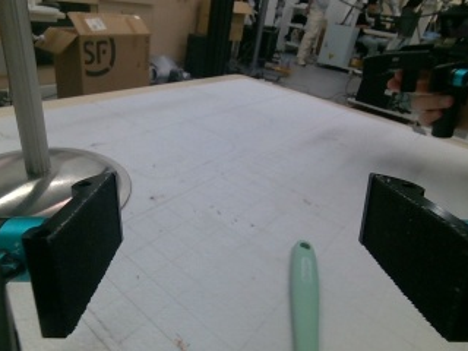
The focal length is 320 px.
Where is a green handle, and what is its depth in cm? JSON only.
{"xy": [304, 268], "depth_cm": 22.1}
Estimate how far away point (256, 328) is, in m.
0.180
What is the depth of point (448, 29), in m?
0.367
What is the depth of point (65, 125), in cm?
38.8
